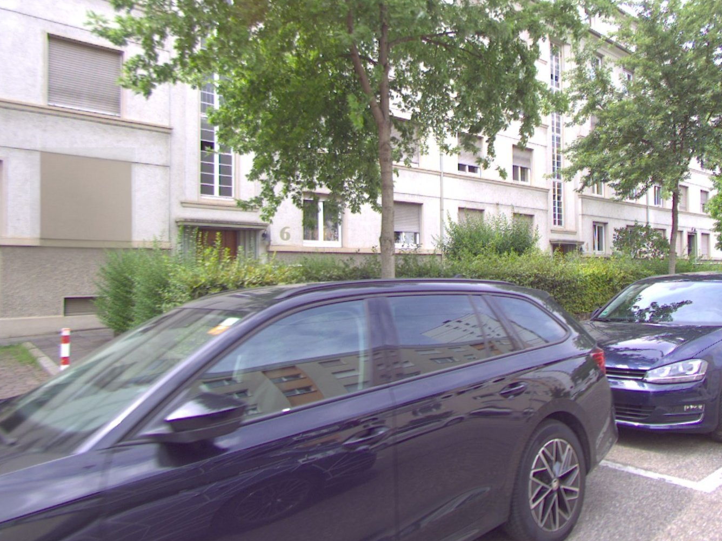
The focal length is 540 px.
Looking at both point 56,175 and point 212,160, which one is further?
point 212,160

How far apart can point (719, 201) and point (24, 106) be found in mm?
25905

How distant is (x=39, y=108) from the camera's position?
1296cm

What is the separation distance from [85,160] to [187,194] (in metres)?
2.58

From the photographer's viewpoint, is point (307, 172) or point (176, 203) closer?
point (307, 172)

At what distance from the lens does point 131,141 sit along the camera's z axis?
46.4 feet

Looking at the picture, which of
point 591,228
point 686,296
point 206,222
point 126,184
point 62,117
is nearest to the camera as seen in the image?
point 686,296

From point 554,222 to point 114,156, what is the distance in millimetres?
19497

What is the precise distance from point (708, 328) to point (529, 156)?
21.0 meters

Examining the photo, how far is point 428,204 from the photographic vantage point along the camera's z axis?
20269mm

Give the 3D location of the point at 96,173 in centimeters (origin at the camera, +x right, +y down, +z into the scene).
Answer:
(-654, -235, 1387)

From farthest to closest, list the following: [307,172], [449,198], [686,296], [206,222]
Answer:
1. [449,198]
2. [206,222]
3. [307,172]
4. [686,296]

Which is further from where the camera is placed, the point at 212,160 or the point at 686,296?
the point at 212,160

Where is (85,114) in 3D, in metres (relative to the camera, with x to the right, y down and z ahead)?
(-6.65, -3.65, 13.49)

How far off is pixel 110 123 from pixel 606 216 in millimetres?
24099

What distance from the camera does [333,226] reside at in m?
19.5

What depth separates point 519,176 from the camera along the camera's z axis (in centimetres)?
2394

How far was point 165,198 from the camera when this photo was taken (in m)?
14.7

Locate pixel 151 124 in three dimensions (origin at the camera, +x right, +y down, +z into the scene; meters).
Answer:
(-5.44, -3.66, 14.37)

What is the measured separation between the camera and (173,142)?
14.9m

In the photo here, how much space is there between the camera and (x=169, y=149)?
14.8 metres

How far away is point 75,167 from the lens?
1359 cm

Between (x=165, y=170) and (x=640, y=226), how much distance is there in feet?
71.9
